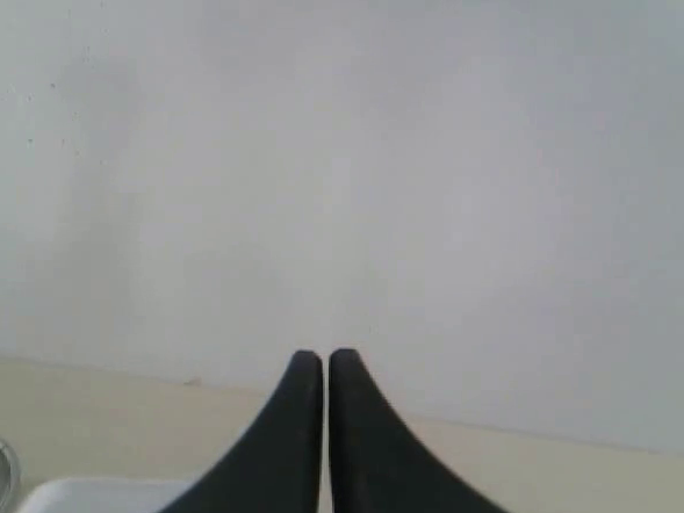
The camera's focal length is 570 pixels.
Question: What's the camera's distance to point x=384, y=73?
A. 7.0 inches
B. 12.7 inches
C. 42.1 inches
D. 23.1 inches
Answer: D

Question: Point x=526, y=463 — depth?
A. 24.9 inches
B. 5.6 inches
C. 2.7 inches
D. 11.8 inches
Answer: A

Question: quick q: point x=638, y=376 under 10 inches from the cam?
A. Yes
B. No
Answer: B

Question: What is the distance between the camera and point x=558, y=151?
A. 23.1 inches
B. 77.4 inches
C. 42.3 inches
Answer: A

